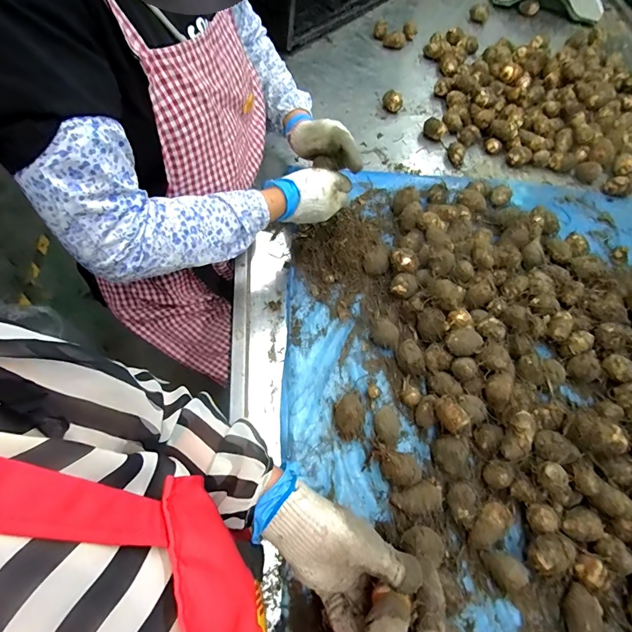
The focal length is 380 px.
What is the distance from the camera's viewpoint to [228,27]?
470 millimetres

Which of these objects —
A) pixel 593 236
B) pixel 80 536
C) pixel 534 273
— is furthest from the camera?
pixel 593 236

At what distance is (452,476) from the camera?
511 mm

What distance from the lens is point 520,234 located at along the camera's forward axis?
0.655 meters

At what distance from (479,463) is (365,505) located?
16.6 cm

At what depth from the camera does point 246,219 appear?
46.6 cm

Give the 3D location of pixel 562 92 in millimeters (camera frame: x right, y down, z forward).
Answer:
(532, -482, 826)

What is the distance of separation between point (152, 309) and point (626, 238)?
867 mm

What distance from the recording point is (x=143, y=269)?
418 mm

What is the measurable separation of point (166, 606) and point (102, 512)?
0.067 m

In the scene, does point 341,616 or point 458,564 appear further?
point 458,564

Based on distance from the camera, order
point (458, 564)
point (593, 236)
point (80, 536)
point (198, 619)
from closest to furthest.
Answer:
point (80, 536), point (198, 619), point (458, 564), point (593, 236)

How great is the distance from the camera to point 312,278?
63.2 centimetres

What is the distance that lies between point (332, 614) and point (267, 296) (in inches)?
16.37

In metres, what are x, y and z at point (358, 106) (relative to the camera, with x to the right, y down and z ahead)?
(0.093, -0.464, 0.848)

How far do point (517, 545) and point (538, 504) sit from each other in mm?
58

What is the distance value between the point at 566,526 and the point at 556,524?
20 mm

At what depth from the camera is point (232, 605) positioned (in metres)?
0.247

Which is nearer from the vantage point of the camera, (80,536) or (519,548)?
(80,536)

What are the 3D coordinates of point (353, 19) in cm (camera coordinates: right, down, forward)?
(9.6, -76.0, 98.1)

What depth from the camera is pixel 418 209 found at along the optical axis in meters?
0.662

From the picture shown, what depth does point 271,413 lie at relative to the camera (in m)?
0.540
